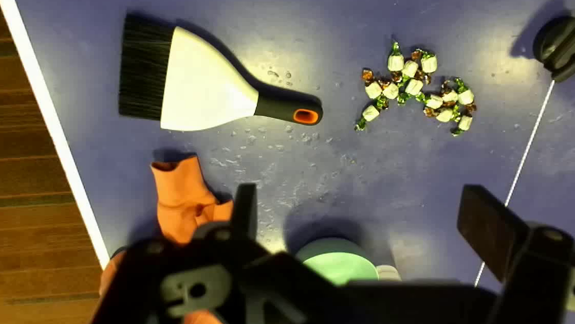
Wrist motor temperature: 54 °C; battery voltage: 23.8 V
How do point [209, 210] and point [59, 19] compare, which is closer to the camera? Answer: point [59, 19]
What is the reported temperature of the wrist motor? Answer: The reported wrist motor temperature is 54 °C.
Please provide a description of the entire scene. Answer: A robot gripper is positioned above a blue table with white edging, on which lie a brush with dark bristles, a group of small wrapped candies and a crumpled orange item. A pale green object is partly visible behind the gripper, and droplets or wet marks are scattered across the surface. A brown wooden surface can be seen beyond the table at the left.
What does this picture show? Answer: The picture shows a view past a dark gripper of a blue table holding a brush, wrapped candies, an orange item and a pale green object.
depth check: point [18, 292] beyond point [523, 36]? (yes/no) Answer: yes
How far away from the viewer does the wrapped candies @ [413, 87] sit in m? No need to be exact. Number only. Answer: 0.55
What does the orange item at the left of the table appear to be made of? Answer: Fabric or a similar soft material
Pick the farther one: the brush @ [206, 84] or point [571, 118]. Answer: point [571, 118]
